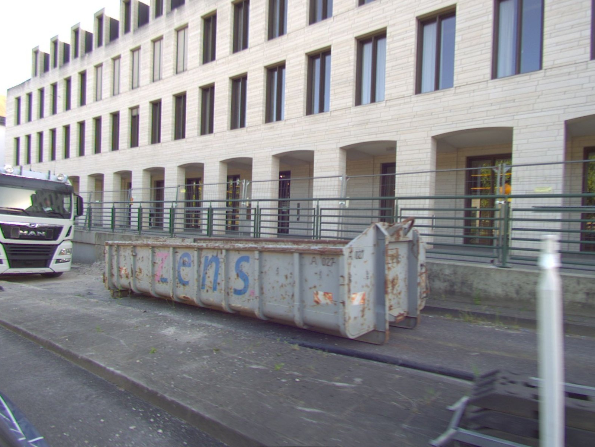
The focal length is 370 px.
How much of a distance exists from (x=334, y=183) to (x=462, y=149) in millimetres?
5104

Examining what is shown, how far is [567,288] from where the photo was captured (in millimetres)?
5615

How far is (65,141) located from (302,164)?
2240cm

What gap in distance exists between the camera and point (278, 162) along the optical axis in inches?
673

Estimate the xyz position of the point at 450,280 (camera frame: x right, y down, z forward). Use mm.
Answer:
(2778, 1004, 6710)

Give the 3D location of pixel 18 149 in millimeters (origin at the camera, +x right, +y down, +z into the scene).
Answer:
(-26625, -6820, 35583)

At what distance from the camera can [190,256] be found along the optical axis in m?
6.37

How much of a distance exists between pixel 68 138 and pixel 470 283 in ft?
109

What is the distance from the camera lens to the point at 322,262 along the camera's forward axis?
14.8 ft

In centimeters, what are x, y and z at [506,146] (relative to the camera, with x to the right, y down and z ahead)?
(758, -271, 1336)

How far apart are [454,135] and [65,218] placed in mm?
13130

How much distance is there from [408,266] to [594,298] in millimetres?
2812

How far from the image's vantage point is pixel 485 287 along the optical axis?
20.8 ft

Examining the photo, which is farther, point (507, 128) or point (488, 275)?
point (507, 128)

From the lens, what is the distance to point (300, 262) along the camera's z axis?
4.68m

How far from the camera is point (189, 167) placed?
853 inches

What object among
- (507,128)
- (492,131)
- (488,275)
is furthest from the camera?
(492,131)

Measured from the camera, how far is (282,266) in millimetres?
4901

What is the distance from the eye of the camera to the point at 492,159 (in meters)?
14.7

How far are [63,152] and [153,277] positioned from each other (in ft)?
94.8

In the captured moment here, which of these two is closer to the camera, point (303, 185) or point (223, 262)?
point (223, 262)

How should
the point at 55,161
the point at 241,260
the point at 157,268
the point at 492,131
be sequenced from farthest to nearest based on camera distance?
the point at 55,161 → the point at 492,131 → the point at 157,268 → the point at 241,260

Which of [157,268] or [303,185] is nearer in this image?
[157,268]
